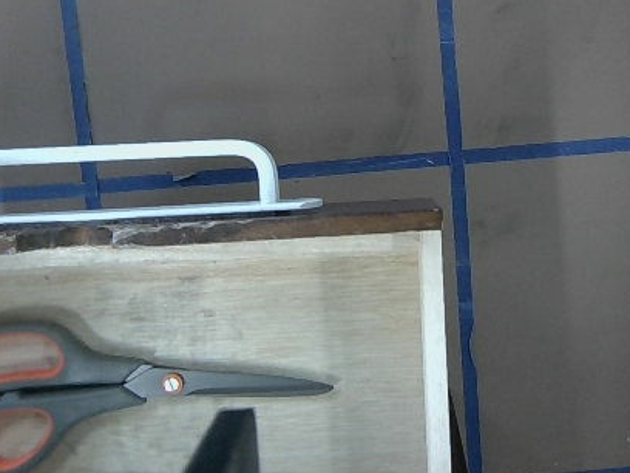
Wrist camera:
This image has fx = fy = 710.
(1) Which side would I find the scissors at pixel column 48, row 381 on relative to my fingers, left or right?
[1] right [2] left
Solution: [2]
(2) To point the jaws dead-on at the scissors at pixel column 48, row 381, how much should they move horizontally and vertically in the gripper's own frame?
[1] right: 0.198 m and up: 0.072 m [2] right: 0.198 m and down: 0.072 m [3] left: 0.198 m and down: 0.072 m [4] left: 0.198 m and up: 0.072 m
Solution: [3]
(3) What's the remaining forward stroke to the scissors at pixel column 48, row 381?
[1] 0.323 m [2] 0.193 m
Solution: [2]
